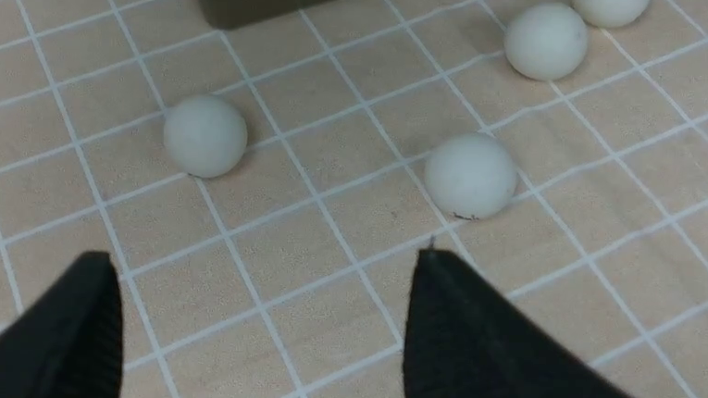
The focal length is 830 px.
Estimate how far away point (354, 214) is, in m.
0.39
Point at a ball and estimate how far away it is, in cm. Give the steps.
Pixel: (203, 124)
Endpoints: (167, 117), (242, 155)
Span in the image = √((242 - 167)² + (155 - 117)²) = 84 px
Physical span ≈ 3.9 cm
Depth = focal length · physical span / span in the image = 830 · 3.9 / 84 = 38.5 cm
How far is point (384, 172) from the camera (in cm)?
40.7
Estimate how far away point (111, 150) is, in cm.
41.6
